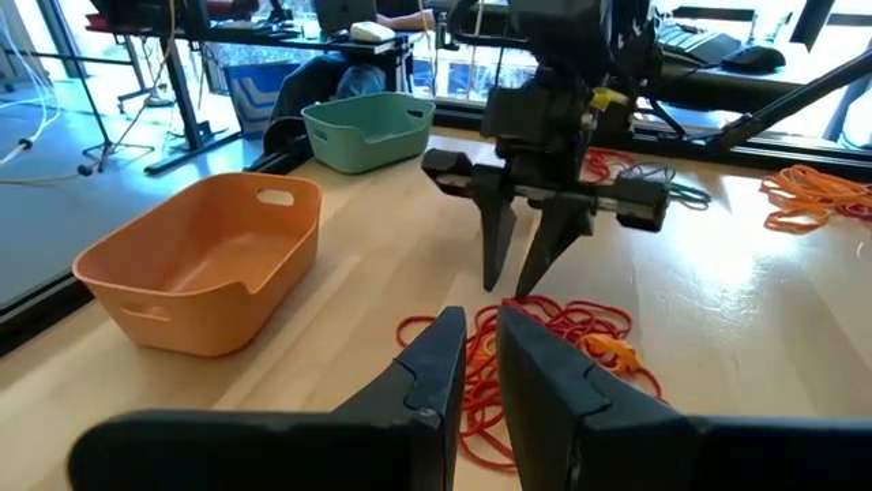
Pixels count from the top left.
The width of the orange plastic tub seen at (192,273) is 151 mm.
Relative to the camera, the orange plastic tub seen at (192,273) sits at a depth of 336 mm.
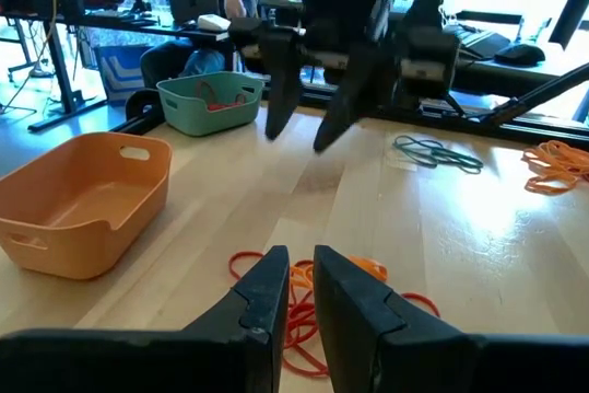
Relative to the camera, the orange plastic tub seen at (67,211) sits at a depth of 335 mm.
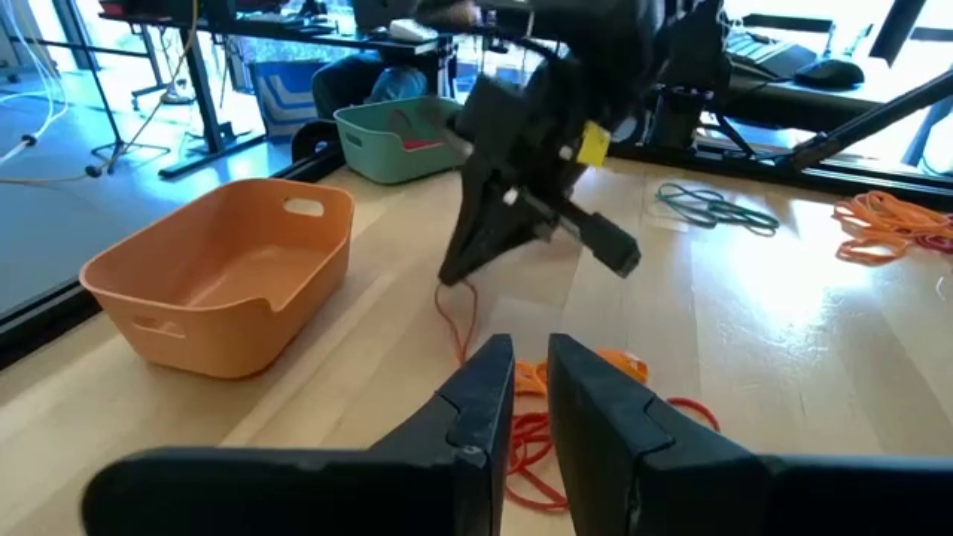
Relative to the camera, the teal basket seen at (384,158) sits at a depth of 493 mm.
